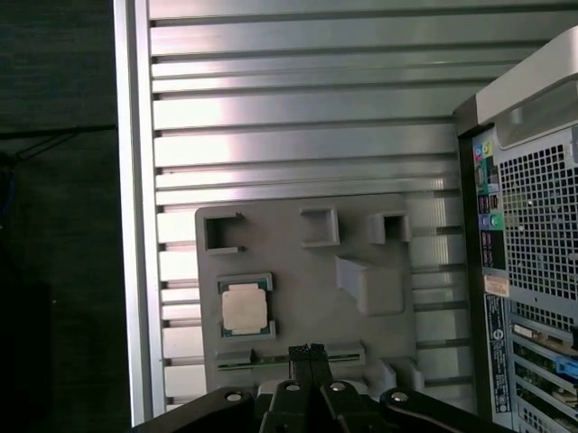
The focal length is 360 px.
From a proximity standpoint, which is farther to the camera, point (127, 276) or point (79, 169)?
point (79, 169)

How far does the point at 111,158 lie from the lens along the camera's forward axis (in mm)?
1224

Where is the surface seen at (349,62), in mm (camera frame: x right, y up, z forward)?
(67, 170, 384)

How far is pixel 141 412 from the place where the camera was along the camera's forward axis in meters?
0.37

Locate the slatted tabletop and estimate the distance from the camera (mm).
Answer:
(298, 135), 380 mm

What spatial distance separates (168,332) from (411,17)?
426 mm

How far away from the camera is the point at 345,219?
372mm

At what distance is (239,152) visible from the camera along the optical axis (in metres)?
0.38

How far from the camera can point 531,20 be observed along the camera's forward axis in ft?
1.28

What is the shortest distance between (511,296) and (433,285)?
0.249ft

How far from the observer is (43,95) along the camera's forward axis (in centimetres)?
123.7

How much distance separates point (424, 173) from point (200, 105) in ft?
0.81

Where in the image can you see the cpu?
[245, 308]

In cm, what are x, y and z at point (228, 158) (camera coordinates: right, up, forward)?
(-6.2, 6.5, 37.8)

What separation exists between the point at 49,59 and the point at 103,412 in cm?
122.9

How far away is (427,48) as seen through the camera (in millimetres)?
386

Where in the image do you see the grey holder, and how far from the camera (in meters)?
[289,271], 0.368 meters

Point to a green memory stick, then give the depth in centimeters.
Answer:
(254, 358), 35.9 centimeters

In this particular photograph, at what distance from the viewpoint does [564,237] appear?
0.26 metres

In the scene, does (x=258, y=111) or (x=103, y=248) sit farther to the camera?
(x=103, y=248)

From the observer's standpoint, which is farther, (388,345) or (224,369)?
(388,345)
